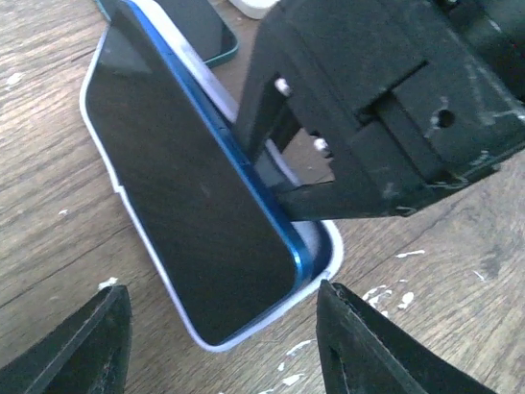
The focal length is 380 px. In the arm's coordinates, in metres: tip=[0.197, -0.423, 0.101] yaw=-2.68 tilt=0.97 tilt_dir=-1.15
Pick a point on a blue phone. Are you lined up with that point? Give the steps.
Blue phone: at (229, 254)
Going straight down, the gripper lands at: (216, 335)
Gap right in the picture ~ 0.004 m
Gap up in the picture ~ 0.024 m
Picture right, in the arm's axes = (cos(yaw), sin(yaw)) = (cos(-2.68), sin(-2.68)) = (-0.895, -0.445)
Picture up, in the arm's axes = (-sin(yaw), cos(yaw)) = (0.445, -0.895)
Move = gap right * picture right + gap up * picture up = 0.004 * (-0.895, -0.445) + 0.024 * (0.445, -0.895) = (0.007, -0.023) m
Target = tip + move = (0.197, -0.423) + (0.007, -0.023) = (0.204, -0.446) m
Length of the move = sqrt(0.007**2 + (-0.023)**2) = 0.024 m
Lined up (within 0.02 m)? 0.024 >= 0.02, so no
